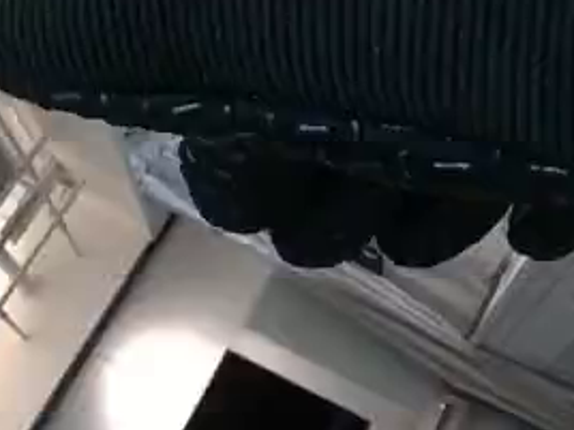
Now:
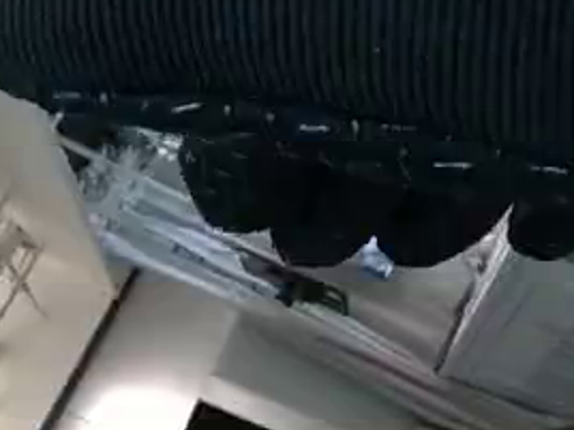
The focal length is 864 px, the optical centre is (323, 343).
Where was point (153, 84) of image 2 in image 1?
on the gripper
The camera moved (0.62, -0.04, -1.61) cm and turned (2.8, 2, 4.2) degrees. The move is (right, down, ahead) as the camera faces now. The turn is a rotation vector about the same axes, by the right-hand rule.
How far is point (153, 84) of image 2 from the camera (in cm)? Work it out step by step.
Same point in image 1: it moves with the camera, so can't triangulate
Depth by eye ≈ 8.7 cm
